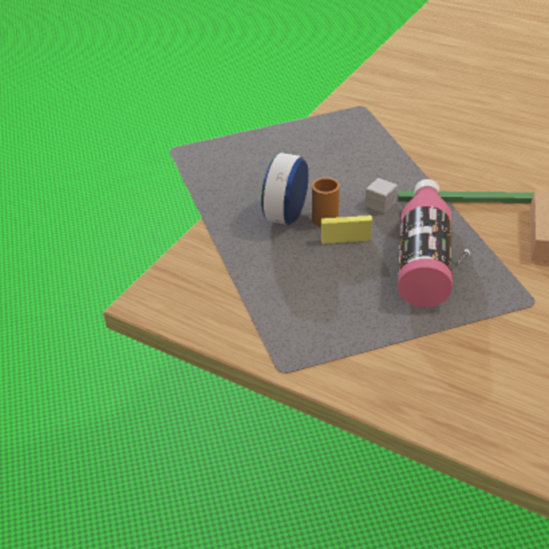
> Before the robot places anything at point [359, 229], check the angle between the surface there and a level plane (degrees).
About 90°.
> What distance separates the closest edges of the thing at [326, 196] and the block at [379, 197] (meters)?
About 0.040 m.
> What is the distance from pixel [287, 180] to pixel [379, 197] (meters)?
About 0.131 m.
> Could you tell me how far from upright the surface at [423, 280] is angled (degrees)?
About 0°.
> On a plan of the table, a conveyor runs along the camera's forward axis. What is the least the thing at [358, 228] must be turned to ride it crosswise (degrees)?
About 3°.
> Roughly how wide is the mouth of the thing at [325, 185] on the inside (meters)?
About 0.029 m.
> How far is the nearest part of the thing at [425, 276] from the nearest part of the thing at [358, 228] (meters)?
About 0.034 m.
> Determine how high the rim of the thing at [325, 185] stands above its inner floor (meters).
About 0.046 m.
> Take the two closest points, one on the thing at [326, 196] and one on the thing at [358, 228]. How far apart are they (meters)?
About 0.023 m.
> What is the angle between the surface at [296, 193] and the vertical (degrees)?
About 1°.
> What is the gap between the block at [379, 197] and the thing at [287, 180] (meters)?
About 0.073 m.
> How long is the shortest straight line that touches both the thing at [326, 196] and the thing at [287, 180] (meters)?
About 0.015 m.
